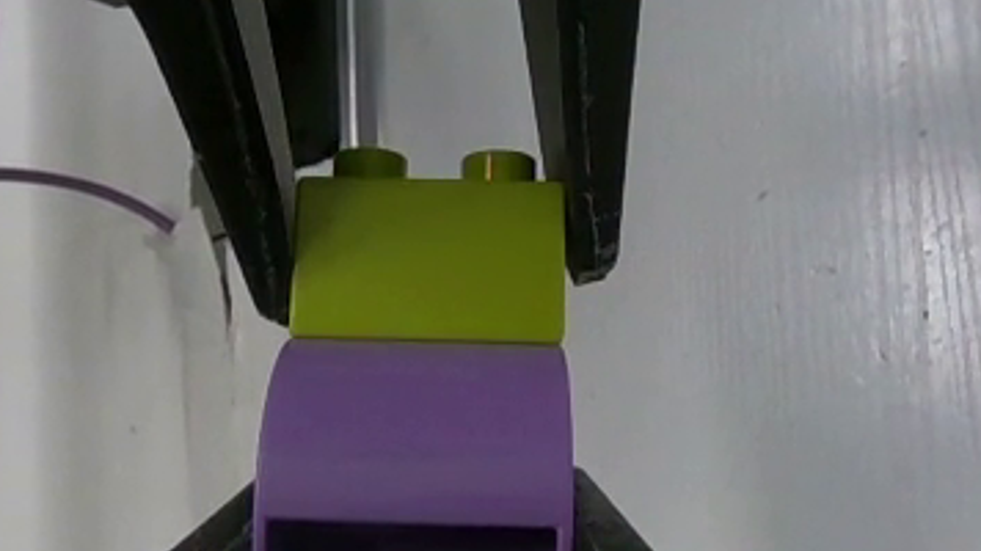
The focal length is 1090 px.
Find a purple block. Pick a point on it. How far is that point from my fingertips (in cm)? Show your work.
Where the fingertips would meet: pixel (426, 489), depth: about 14.9 cm
Purple block: pixel (417, 458), depth: about 10.7 cm
Forward = object depth - fingertip depth = 10.7 - 14.9 = -4.2 cm
Right of the fingertips: about 0.1 cm
Down from the fingertips: about -0.8 cm
Straight-line distance = sqrt(forward^2 + right^2 + down^2) = sqrt((-4.2)^2 + 0.1^2 + (-0.8)^2) = 4.3 cm
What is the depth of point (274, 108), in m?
0.123
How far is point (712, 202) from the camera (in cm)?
34.8
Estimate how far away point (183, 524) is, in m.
0.536
